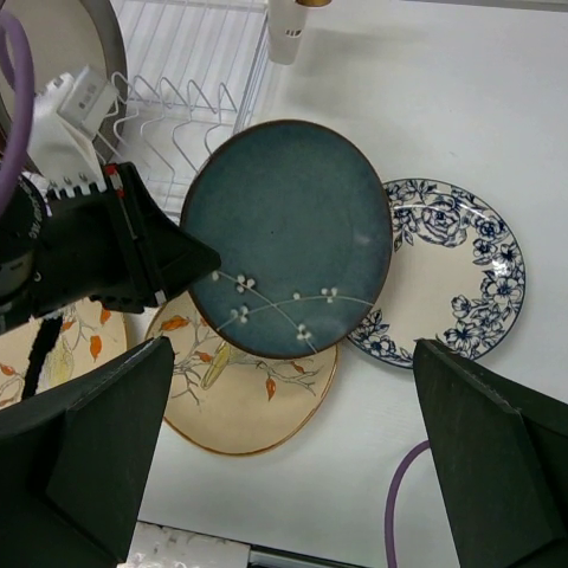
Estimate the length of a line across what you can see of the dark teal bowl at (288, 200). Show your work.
Real size ≈ 21.5 cm
Edges: (272, 123), (304, 355)
Apparent size = √((304 - 272)² + (355 - 123)²) = 234 px
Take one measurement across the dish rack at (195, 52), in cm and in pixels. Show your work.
Real size ≈ 16.7 cm
Edges: (127, 110), (252, 110)
Apparent size = 252 - 127 = 125 px
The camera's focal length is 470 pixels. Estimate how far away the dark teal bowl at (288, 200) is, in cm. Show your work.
Depth = focal length · real size / apparent size = 470 · 21.5 / 234 = 43.2 cm
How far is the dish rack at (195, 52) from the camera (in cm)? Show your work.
Depth = focal length · real size / apparent size = 470 · 16.7 / 125 = 62.8 cm
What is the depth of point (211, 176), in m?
0.41
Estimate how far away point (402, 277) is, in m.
0.51
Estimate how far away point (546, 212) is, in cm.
52.8
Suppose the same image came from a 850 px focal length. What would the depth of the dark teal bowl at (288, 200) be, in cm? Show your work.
Depth = focal length · real size / apparent size = 850 · 21.5 / 234 = 78.1 cm
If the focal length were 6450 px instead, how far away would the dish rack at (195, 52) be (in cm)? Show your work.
Depth = focal length · real size / apparent size = 6450 · 16.7 / 125 = 861.7 cm
